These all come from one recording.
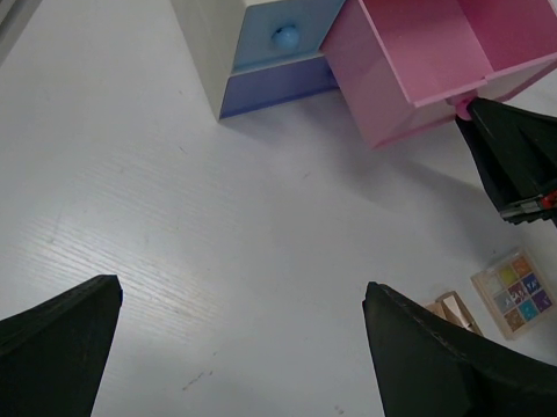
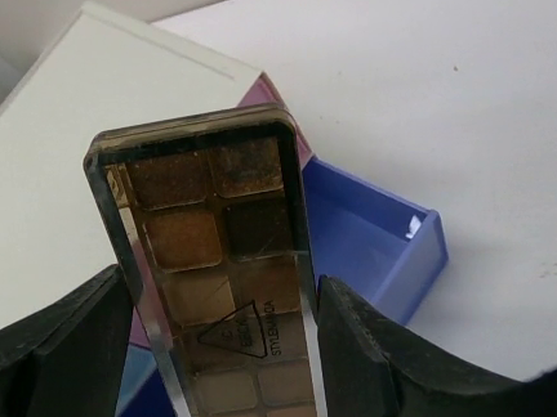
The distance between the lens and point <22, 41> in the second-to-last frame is 16 in.
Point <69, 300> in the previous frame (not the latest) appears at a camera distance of 5 in.
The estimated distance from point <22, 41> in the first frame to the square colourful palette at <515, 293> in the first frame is 20 in.
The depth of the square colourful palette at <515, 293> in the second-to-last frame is 18 in.
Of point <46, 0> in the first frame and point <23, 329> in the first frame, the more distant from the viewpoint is point <46, 0> in the first frame.
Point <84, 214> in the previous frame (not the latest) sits 15 in from the camera.
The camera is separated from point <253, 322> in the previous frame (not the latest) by 15 in.
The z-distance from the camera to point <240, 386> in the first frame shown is 15 in.
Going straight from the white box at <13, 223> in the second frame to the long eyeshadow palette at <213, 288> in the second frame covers 8 in.
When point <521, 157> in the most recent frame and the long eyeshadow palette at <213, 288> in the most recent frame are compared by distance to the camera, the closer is the long eyeshadow palette at <213, 288> in the most recent frame.
